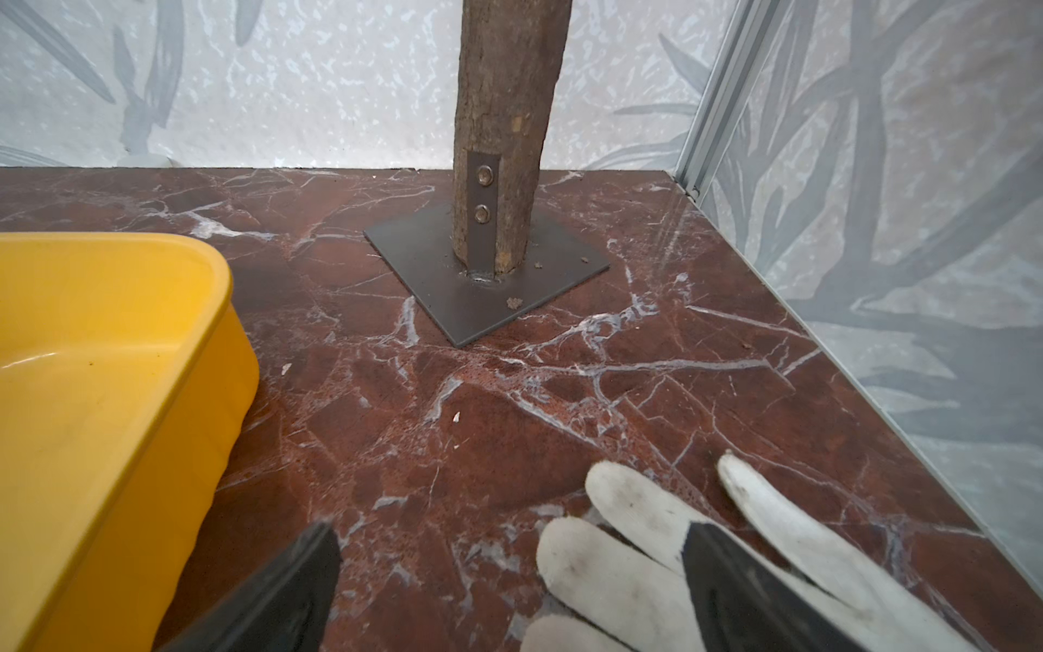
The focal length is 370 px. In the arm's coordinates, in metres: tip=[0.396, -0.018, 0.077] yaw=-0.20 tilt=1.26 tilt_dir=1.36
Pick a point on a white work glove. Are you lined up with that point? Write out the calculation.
White work glove: at (628, 589)
Going straight down, the gripper lands at: (503, 601)
Gap right in the image ~ 0.048 m
Gap up in the image ~ 0.004 m
Image right, in the arm's axes = (cos(yaw), sin(yaw)) = (cos(-0.20), sin(-0.20)) = (0.980, -0.199)
Image up, in the arm's axes = (-sin(yaw), cos(yaw)) = (0.199, 0.980)
Move = gap right * image right + gap up * image up = 0.048 * (0.980, -0.199) + 0.004 * (0.199, 0.980) = (0.048, -0.006) m
Target = tip + move = (0.396, -0.018) + (0.048, -0.006) = (0.444, -0.024) m
Length of the move = sqrt(0.048**2 + (-0.006)**2) = 0.048 m
Lined up (within 0.02 m)? 0.048 >= 0.02, so no
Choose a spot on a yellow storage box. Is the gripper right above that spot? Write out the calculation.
Yellow storage box: at (128, 361)
Going straight down, the gripper lands at: (503, 601)
Gap right in the image ~ -0.211 m
Gap up in the image ~ 0.097 m
Image right, in the arm's axes = (cos(yaw), sin(yaw)) = (cos(-0.20), sin(-0.20)) = (0.980, -0.199)
Image up, in the arm's axes = (-sin(yaw), cos(yaw)) = (0.199, 0.980)
Move = gap right * image right + gap up * image up = -0.211 * (0.980, -0.199) + 0.097 * (0.199, 0.980) = (-0.187, 0.137) m
Target = tip + move = (0.396, -0.018) + (-0.187, 0.137) = (0.209, 0.119) m
Length of the move = sqrt((-0.187)**2 + 0.137**2) = 0.232 m
Lined up (within 0.02 m)? 0.232 >= 0.02, so no
